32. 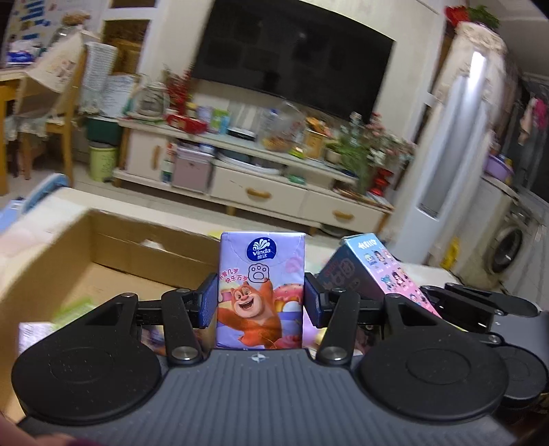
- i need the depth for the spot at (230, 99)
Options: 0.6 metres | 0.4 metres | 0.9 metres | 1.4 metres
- 1.4 metres
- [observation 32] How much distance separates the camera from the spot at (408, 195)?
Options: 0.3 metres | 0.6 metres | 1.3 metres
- 1.3 metres
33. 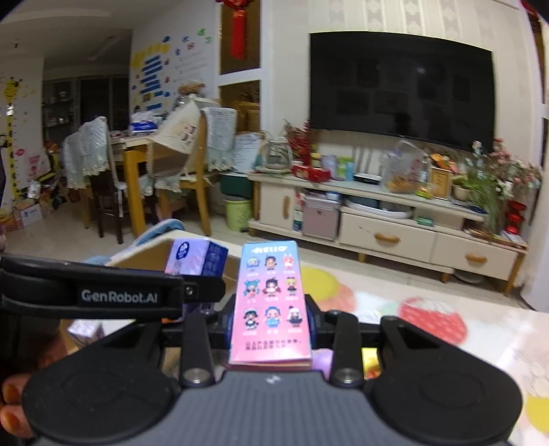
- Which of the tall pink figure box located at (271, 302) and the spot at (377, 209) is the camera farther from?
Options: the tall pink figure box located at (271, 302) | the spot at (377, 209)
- the spot at (377, 209)
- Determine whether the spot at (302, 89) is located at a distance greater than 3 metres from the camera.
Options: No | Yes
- No
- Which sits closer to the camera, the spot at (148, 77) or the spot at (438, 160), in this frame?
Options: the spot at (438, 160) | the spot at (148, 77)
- the spot at (438, 160)
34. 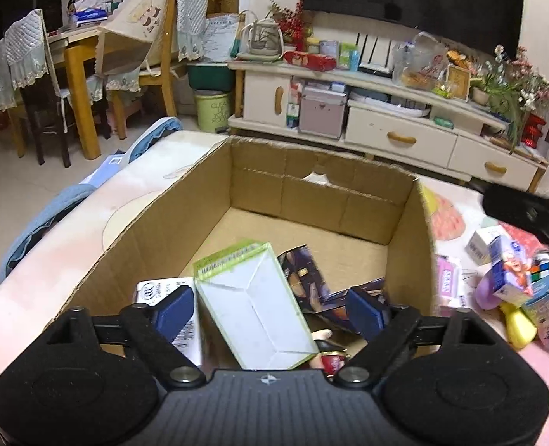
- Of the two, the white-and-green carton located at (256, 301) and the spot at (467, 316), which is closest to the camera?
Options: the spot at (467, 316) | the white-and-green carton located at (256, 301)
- the spot at (467, 316)
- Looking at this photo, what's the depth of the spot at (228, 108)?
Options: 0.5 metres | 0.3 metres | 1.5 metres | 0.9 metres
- 1.5 metres
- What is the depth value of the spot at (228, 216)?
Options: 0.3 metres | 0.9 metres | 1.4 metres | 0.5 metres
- 0.3 metres
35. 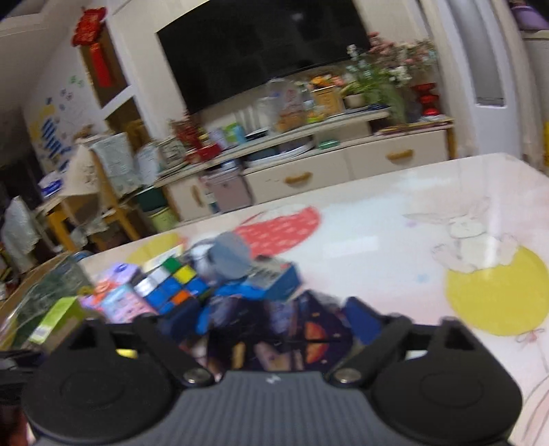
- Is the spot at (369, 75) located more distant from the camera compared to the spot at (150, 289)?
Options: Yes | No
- Yes
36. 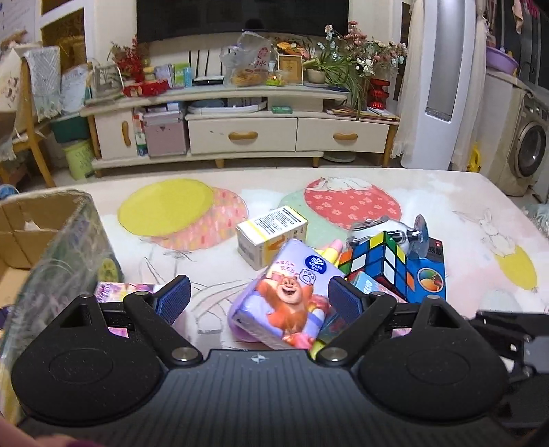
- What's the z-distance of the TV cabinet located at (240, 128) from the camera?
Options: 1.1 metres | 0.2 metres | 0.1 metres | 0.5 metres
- 1.1 metres
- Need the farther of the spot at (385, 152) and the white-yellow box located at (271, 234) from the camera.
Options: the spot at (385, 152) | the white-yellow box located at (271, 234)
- the spot at (385, 152)
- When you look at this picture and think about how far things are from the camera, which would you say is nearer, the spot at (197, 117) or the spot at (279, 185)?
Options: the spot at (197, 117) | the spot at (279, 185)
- the spot at (279, 185)
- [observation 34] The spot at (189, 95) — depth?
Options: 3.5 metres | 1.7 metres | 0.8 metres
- 1.7 metres
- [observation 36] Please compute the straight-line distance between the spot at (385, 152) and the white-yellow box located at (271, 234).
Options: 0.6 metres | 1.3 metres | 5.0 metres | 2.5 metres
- 1.3 metres
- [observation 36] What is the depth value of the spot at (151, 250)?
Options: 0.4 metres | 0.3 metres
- 0.3 metres
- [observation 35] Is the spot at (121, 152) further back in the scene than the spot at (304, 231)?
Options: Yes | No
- Yes
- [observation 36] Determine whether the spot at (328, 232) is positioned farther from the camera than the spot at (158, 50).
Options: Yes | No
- No
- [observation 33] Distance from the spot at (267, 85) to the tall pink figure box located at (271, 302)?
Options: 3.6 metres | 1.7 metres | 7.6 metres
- 1.7 metres
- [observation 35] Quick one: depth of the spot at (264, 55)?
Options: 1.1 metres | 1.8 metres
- 1.1 metres
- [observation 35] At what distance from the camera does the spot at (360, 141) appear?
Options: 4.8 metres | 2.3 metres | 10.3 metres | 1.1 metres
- 1.1 metres
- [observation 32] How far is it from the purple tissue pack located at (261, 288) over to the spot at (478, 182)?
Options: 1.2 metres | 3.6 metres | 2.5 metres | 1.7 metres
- 1.7 metres
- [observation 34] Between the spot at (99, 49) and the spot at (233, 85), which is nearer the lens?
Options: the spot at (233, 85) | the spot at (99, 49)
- the spot at (99, 49)
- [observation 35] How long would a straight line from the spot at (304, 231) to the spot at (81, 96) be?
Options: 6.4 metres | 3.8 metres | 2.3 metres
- 2.3 metres
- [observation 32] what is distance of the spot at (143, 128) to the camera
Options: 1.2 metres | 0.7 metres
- 1.2 metres
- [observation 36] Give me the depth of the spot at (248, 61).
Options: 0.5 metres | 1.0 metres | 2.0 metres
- 1.0 metres
